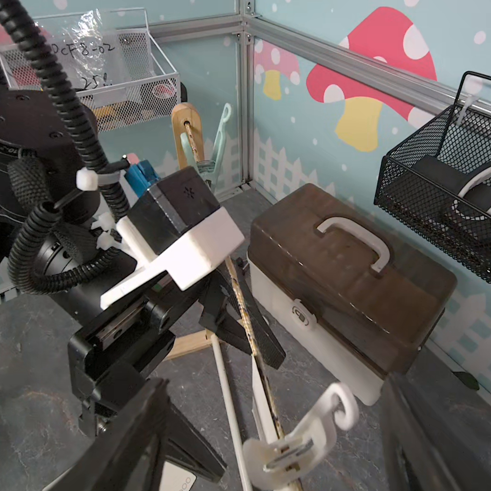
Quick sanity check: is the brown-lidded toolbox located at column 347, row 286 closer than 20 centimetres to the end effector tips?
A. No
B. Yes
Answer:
A. No
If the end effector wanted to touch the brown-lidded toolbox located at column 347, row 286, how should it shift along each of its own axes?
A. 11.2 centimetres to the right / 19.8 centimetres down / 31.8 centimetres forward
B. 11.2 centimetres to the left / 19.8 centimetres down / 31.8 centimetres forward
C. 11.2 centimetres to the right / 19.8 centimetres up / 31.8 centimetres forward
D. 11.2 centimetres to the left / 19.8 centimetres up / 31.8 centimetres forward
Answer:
A. 11.2 centimetres to the right / 19.8 centimetres down / 31.8 centimetres forward
